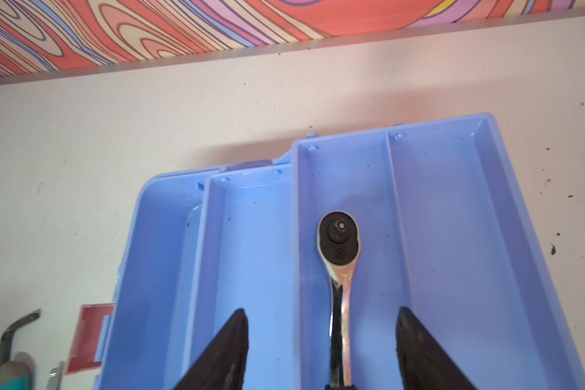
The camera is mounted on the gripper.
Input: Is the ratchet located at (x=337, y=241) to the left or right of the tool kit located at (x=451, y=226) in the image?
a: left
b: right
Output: a
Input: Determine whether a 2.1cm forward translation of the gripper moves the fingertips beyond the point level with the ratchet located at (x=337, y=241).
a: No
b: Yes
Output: a
